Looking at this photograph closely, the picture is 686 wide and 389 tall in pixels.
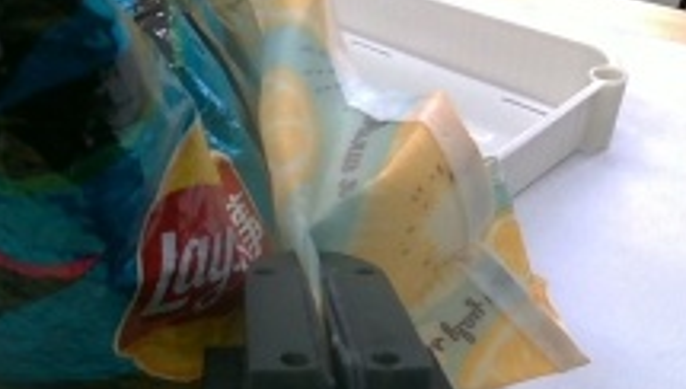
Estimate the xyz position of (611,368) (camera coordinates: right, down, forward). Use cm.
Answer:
(9.2, 6.1, 24.9)

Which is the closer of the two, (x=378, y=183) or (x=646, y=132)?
(x=378, y=183)

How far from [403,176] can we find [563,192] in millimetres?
203

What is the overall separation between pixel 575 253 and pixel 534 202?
3.5cm

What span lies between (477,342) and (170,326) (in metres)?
0.102

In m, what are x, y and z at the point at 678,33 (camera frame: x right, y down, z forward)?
(0.208, -0.099, 0.482)

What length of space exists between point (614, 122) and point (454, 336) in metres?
0.214

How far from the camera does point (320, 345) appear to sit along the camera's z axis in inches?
3.22

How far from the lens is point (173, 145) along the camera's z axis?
0.078m

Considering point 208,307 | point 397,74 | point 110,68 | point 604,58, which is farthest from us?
point 397,74

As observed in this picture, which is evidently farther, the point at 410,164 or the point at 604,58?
the point at 604,58

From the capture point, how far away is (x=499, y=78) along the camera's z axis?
15.90 inches

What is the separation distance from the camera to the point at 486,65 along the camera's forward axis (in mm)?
407

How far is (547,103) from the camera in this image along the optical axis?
1.264 feet

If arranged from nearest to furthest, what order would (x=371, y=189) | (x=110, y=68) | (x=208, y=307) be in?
(x=110, y=68), (x=208, y=307), (x=371, y=189)

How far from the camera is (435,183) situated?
0.498 feet

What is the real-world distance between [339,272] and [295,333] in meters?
0.026

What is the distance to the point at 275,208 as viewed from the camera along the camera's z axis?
118 millimetres

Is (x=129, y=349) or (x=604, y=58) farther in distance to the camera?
(x=604, y=58)

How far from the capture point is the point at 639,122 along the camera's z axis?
0.369 meters

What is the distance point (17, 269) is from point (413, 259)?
8.7cm

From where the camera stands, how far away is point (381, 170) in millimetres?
138

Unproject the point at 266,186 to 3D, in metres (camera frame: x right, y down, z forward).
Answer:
(-0.013, -0.001, 0.119)
